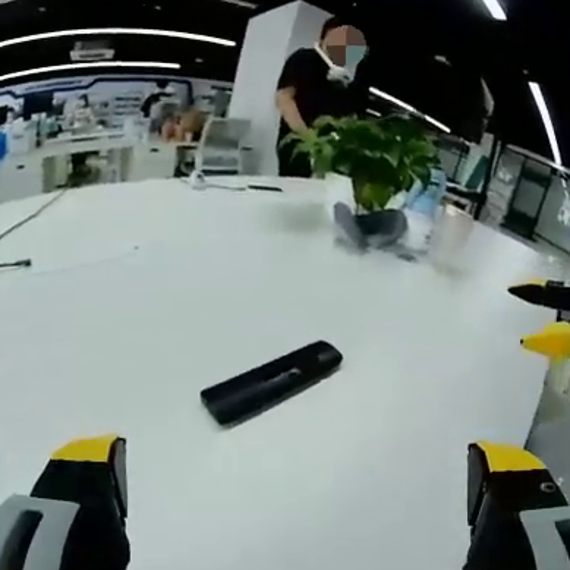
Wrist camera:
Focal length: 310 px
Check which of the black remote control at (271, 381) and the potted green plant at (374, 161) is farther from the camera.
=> the potted green plant
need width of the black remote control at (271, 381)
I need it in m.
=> 0.039m
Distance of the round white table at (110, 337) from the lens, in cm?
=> 28.7cm
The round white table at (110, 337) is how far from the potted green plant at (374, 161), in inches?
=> 23.9in
